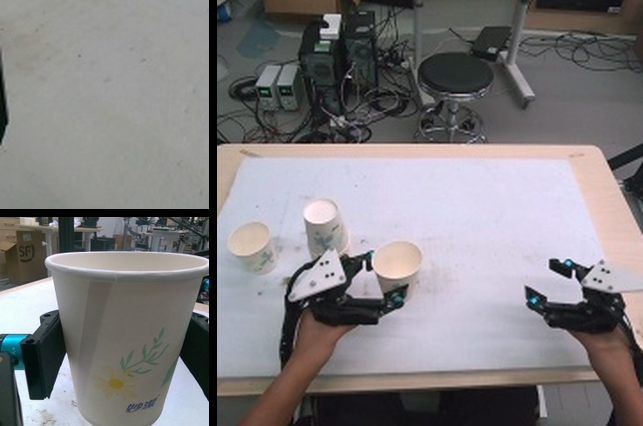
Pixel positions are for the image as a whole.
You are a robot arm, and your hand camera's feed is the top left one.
(1) By what amount is point x=79, y=65 deeper than point x=168, y=154?
Solution: 5.3 cm.
(2) How far do you reckon point x=56, y=106 is from point x=79, y=65?
Solution: 4.1 cm.
(3) How far from point x=109, y=168 is point x=42, y=20?
Solution: 15.0 cm.
(4) depth of point x=50, y=63
Solution: 26.5 cm.
(5) How far away from the viewer does point x=56, y=106 sit?
Solution: 23.6 cm.
(6) What is the true 3D distance from point x=168, y=154 to point x=133, y=4?
Solution: 15.6 cm.
